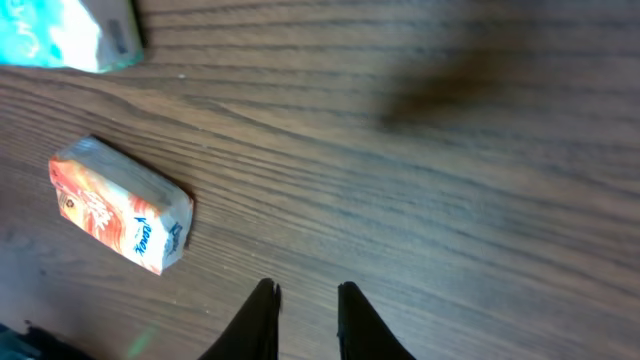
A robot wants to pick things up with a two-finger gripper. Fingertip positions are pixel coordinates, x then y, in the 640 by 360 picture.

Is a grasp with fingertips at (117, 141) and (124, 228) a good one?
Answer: Yes

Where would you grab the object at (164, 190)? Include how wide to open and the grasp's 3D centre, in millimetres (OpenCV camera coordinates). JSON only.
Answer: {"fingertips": [[73, 135], [200, 229]], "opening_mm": 90, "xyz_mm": [-100, 2, 179]}

